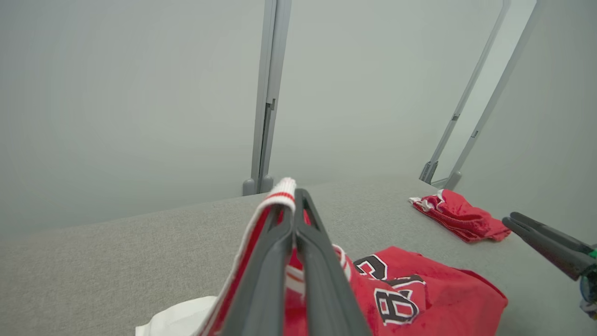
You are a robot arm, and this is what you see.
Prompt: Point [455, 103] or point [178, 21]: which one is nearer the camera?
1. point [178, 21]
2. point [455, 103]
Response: 1.

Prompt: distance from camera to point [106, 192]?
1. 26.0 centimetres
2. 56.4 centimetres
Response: 2.

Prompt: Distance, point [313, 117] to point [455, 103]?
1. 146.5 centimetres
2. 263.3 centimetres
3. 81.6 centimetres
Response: 3.

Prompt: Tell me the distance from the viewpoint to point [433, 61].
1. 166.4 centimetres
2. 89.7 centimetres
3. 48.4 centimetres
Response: 2.

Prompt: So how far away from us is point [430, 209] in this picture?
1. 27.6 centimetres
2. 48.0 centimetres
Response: 2.

